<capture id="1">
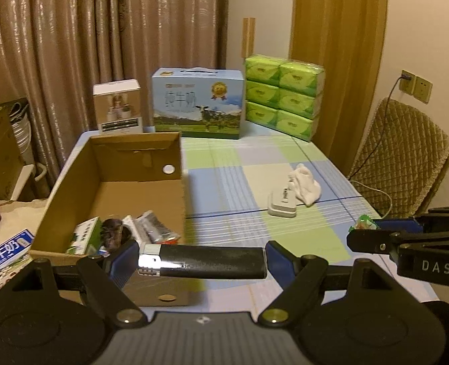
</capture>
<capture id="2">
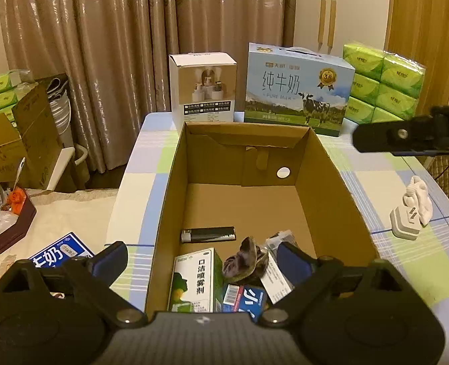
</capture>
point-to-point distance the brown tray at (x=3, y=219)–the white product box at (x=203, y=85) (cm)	79.2
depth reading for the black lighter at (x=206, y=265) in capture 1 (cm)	14.1
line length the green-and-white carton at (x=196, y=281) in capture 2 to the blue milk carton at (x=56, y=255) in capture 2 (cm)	45.5
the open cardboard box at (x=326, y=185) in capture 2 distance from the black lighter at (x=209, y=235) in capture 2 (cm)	18.8
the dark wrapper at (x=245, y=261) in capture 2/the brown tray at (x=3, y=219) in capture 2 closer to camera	dark wrapper
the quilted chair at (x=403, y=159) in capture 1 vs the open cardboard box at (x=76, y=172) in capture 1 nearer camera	open cardboard box
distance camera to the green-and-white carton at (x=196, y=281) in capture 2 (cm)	26.5
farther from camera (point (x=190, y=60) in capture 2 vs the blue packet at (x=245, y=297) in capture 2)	point (x=190, y=60) in capture 2
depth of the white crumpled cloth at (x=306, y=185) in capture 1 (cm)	57.4
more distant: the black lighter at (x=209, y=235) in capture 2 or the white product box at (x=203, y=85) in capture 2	white product box
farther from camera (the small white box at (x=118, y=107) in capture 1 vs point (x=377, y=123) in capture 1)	point (x=377, y=123) in capture 1
